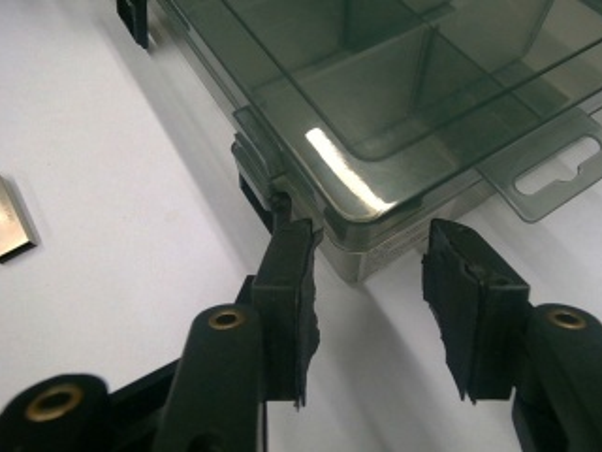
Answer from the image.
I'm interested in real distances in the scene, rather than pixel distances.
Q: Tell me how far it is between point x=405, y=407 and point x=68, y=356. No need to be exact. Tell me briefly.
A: Just about 4 inches.
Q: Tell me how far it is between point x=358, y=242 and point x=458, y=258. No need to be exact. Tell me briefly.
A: Just about 1 inch.
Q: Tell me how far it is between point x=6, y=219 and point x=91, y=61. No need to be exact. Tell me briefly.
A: Just about 3 inches.
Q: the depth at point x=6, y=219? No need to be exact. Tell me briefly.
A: About 6 inches from the camera.
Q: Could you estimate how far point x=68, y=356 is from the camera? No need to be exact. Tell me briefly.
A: 5 inches.
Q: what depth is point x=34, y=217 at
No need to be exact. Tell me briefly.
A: It's about 6 inches away.
